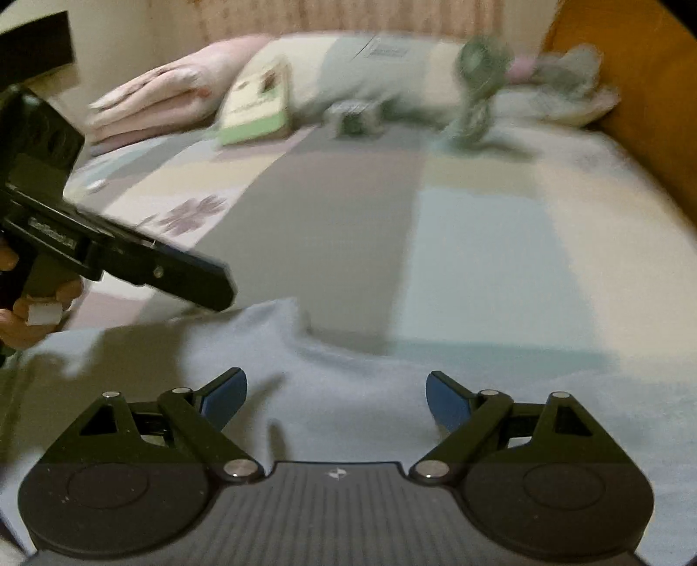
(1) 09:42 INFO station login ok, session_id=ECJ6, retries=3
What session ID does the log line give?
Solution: The session ID is ECJ6.
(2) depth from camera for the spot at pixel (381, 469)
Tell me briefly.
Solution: Depth: 56 mm.
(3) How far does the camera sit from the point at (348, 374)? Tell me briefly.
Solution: Looks like 184 mm.
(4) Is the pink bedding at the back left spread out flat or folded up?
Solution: Folded up
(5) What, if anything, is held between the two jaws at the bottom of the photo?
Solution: Nothing
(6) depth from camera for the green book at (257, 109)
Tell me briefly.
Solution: Roughly 616 mm from the viewpoint.
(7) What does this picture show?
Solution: A dark gripper with two blue-tipped jaws faces a bed with patchwork bedding, a pale cloth in front, a book and a green fan at the back, and a hand holding a black device on the left.
